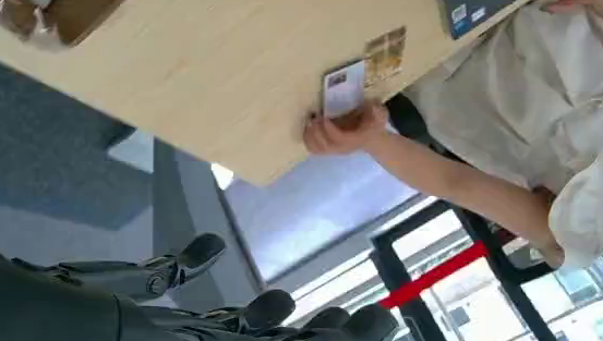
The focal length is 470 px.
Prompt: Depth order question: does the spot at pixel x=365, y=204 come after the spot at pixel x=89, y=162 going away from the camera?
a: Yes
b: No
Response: a

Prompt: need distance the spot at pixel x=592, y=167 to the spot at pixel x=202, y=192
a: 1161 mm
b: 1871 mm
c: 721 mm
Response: a

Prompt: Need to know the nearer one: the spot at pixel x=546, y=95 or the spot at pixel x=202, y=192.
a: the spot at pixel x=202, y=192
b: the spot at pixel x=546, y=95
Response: b

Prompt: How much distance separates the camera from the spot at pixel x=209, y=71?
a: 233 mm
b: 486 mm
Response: b

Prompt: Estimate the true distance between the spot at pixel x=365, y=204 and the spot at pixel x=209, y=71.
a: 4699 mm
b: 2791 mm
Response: b

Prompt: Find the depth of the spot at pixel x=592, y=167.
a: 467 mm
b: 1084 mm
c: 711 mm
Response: c

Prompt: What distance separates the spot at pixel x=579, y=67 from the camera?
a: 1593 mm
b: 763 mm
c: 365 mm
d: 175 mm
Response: b

